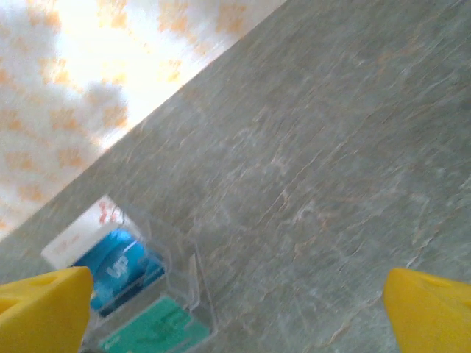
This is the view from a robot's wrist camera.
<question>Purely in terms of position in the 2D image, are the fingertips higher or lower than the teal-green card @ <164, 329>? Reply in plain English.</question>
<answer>The fingertips are higher in the 2D image.</answer>
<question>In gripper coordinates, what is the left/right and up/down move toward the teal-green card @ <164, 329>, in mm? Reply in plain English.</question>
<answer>To center the teal-green card @ <164, 329> on the tool axis, the gripper moves 64 millimetres to the left and 155 millimetres down.</answer>
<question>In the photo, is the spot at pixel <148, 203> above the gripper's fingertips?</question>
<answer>Yes.</answer>
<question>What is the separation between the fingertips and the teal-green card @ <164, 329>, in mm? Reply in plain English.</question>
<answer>The teal-green card @ <164, 329> is located 192 millimetres from the end effector's fingertips.</answer>
